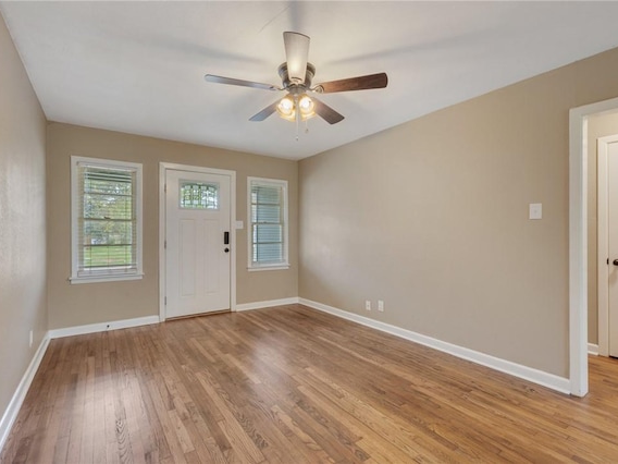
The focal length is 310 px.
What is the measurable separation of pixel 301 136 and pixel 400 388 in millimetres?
3076

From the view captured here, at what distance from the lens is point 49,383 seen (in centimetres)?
243

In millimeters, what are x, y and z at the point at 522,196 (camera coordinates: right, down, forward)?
(1788, -296, 2676)

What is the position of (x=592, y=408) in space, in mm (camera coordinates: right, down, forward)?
(1936, 1211, 2202)

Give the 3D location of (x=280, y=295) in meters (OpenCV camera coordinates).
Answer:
(-0.49, 1.07, 5.20)

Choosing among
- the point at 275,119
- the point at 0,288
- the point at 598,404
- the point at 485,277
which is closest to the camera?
the point at 0,288

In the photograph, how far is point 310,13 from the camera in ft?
5.98

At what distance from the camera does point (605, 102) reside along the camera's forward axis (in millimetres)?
2252

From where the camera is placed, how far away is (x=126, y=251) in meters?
3.93

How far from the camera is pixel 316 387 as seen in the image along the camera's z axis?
2.45 m

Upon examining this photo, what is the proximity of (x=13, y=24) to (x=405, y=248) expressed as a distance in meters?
3.71

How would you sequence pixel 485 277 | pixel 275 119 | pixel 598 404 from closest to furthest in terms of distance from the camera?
pixel 598 404
pixel 485 277
pixel 275 119

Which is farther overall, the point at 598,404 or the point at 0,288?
the point at 598,404

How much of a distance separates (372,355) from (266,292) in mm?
2381

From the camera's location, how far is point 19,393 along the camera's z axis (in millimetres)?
2111

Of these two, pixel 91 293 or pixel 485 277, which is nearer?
pixel 485 277

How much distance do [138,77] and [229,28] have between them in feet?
3.46

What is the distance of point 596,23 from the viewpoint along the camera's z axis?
197 cm

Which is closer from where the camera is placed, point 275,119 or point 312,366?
point 312,366

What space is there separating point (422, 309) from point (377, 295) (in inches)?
25.7

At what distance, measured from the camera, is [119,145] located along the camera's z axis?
386 cm

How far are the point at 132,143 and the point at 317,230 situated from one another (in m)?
2.86

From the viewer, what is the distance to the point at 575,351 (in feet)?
7.78
